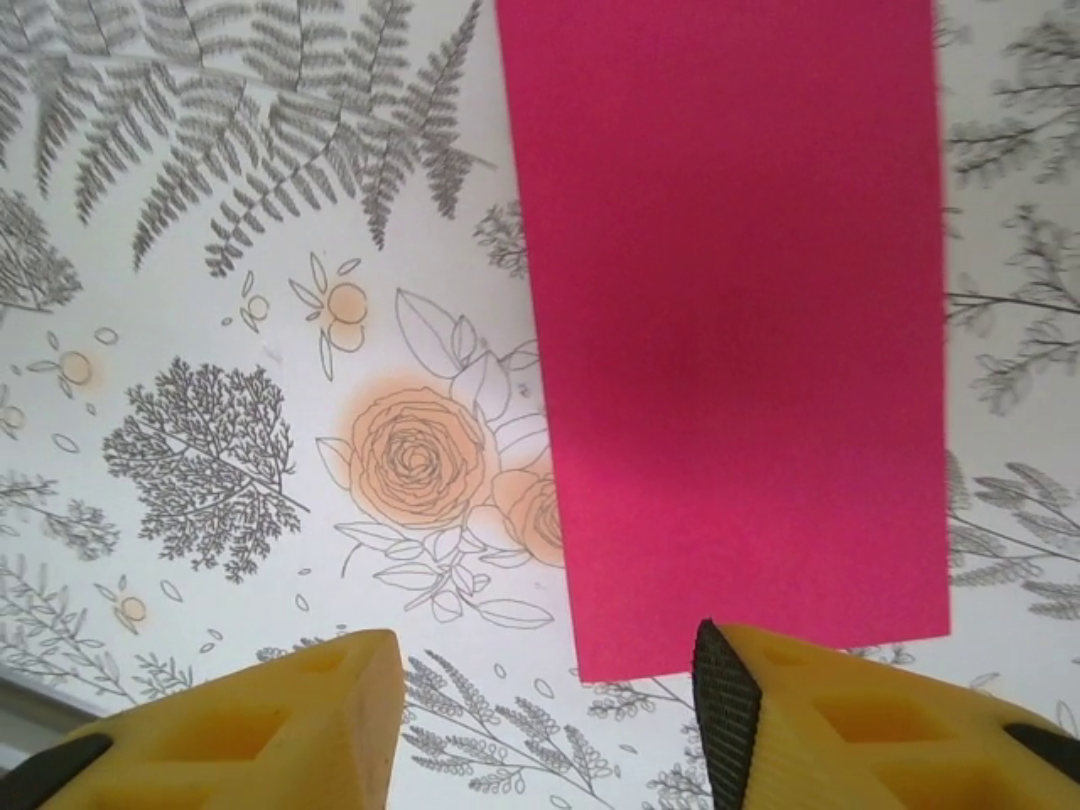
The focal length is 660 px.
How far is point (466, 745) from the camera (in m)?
0.190
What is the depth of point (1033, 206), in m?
0.147
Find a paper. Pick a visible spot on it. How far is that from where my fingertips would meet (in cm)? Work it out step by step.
Where the fingertips would meet: pixel (553, 655), depth: about 9.3 cm
Paper: pixel (729, 159), depth: about 15.2 cm
Ahead = object depth - fingertip depth = 15.2 - 9.3 = 5.9 cm
Right of the fingertips: about 4.2 cm
Down from the fingertips: about -9.2 cm
Straight-line distance = sqrt(ahead^2 + right^2 + down^2) = sqrt(5.9^2 + 4.2^2 + (-9.2)^2) = 11.7 cm
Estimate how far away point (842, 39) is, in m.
0.145
